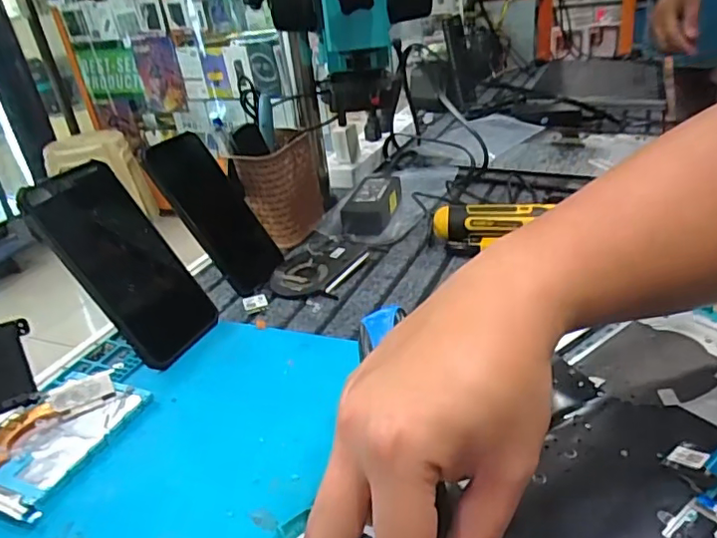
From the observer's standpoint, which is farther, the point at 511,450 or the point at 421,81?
the point at 421,81

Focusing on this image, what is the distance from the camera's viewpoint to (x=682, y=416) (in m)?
0.34

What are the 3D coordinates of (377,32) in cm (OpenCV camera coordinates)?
(1.7, -20.8, 50.0)

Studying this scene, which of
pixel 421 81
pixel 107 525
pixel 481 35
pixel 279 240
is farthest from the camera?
pixel 481 35

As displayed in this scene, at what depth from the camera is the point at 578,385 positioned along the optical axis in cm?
37.7

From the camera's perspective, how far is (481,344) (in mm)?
235

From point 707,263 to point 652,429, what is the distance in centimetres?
11.6

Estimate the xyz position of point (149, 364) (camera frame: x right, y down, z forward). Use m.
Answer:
(-0.162, 0.074, 0.454)

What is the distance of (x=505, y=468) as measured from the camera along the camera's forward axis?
23.1 centimetres

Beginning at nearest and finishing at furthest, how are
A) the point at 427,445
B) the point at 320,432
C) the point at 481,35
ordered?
1. the point at 427,445
2. the point at 320,432
3. the point at 481,35

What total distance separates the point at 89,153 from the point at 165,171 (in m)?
2.16

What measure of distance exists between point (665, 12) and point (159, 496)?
985mm

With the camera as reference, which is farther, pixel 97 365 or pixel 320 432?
pixel 97 365

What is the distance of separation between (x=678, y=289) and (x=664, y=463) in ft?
0.34

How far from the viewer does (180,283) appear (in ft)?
1.63

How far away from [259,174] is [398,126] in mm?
421

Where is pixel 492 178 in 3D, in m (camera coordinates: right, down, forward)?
(0.175, -0.117, 0.732)

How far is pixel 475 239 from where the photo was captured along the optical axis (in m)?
0.56

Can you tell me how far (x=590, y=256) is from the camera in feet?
0.85

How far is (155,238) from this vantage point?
0.49 metres

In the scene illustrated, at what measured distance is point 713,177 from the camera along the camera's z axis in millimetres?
278

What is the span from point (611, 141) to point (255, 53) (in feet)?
6.45

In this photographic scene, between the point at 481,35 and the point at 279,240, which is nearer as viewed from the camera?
the point at 279,240
